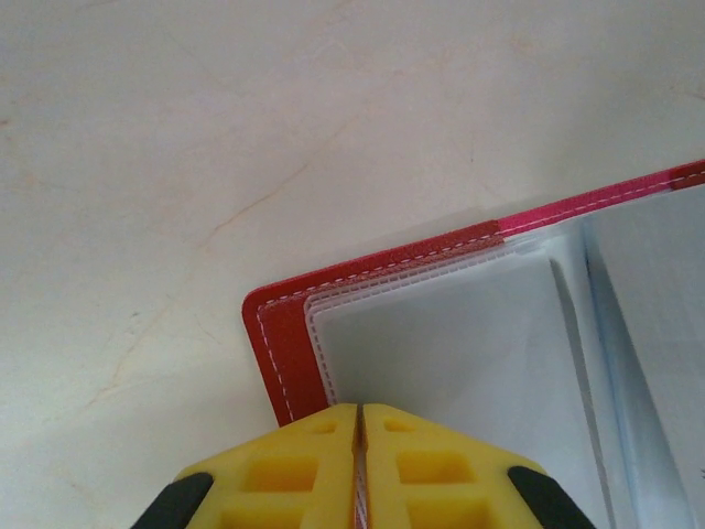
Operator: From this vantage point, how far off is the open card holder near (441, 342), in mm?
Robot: Roughly 97 mm from the viewpoint.
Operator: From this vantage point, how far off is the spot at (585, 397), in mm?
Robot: Roughly 103 mm from the viewpoint.
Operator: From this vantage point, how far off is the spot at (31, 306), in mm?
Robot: Roughly 90 mm from the viewpoint.
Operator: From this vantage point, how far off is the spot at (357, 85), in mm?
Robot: Roughly 90 mm from the viewpoint.
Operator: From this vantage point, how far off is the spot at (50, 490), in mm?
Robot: Roughly 96 mm from the viewpoint.
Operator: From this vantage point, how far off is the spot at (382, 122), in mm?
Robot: Roughly 91 mm from the viewpoint.
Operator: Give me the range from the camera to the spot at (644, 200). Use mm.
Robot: Close to 98 mm.
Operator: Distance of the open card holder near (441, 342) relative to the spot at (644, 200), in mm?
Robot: Roughly 57 mm.
